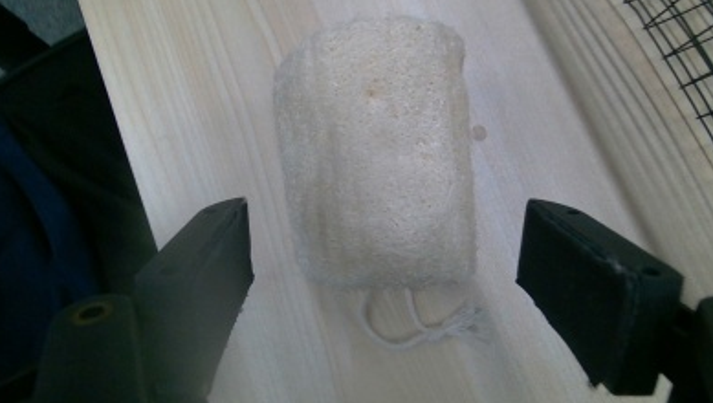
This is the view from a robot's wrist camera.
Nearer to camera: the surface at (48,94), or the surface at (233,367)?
The surface at (233,367) is closer to the camera.
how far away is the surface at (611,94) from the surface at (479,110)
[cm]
roughly 5.1 centimeters
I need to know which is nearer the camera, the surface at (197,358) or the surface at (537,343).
It's the surface at (197,358).
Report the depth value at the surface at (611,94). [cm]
15.9 centimeters.
